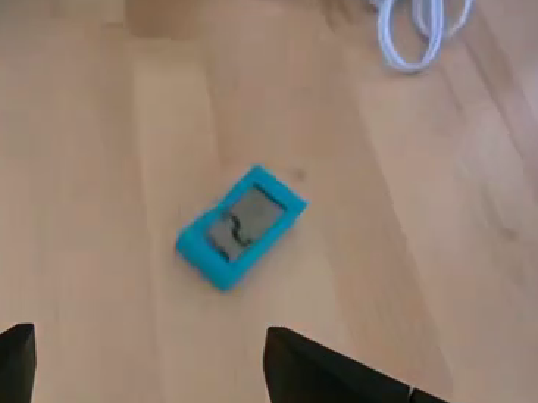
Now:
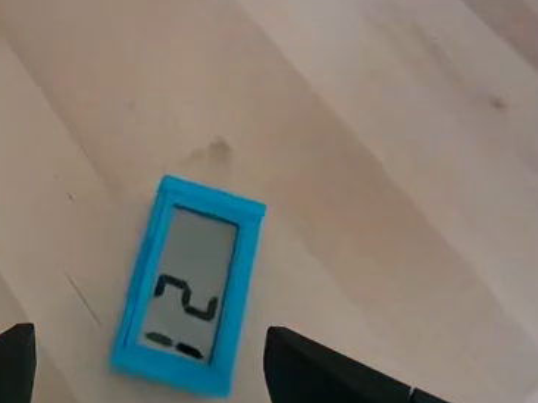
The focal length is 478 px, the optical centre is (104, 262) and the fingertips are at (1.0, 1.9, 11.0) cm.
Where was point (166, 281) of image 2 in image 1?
[230, 216]
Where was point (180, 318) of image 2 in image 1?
[228, 237]
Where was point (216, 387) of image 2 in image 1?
[230, 279]
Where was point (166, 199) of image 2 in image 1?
[251, 177]
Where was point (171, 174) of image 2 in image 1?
[260, 165]
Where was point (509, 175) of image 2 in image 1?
[492, 279]
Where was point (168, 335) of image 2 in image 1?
[217, 241]
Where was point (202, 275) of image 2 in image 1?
[250, 225]
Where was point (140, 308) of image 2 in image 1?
[209, 220]
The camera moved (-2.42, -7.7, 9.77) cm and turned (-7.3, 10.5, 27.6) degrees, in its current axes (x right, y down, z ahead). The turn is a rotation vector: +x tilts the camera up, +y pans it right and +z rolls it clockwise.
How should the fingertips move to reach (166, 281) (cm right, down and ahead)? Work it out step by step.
In image 1: (230, 216)
Lens distortion: small
With the camera's turn undone = (230, 216) rotated by (7.3, -10.5, -27.6) degrees = (95, 125)
Shift in y = 125 - 281 = -156 px
Pixels from centre = 125 - 262 = -137 px
Depth = (focal length * move down - pixels from centre * move ahead) / shift = (478 * (-7.7) - (-137) * 9.77) / (-156) = (-3680.6 - (-1338.49)) / (-156) = -2342.11 / (-156) = 15.0 cm
Right of the camera = (x - centre x) * depth / focal length = (166 - 104) * 15.0 / 478 = 1.9 cm
Down from the camera = (y - centre y) * depth / focal length = (281 - 262) * 15.0 / 478 = 0.6 cm
From the fingertips = (right, down, depth) - fingertips = (1.9, 0.6, 15.0) - (1.0, 1.9, 11.0) = (0.9, -1.3, 4.0) cm
Would closing now pinch that exact spot? no
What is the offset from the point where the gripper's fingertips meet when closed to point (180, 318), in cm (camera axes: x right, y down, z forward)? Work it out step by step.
In image 1: (228, 237)
Lens distortion: small
With the camera's turn undone = (228, 237) rotated by (7.3, -10.5, -27.6) degrees = (103, 145)
Shift in y = 145 - 318 = -173 px
Pixels from centre = 145 - 262 = -117 px
Depth = (focal length * move down - pixels from centre * move ahead) / shift = (478 * (-7.7) - (-117) * 9.77) / (-173) = (-3680.6 - (-1143.09)) / (-173) = -2537.51 / (-173) = 14.7 cm
Right of the camera = (x - centre x) * depth / focal length = (180 - 104) * 14.7 / 478 = 2.3 cm
Down from the camera = (y - centre y) * depth / focal length = (318 - 262) * 14.7 / 478 = 1.7 cm
From the fingertips = (right, down, depth) - fingertips = (2.3, 1.7, 14.7) - (1.0, 1.9, 11.0) = (1.3, -0.2, 3.7) cm
Would closing now pinch that exact spot? no
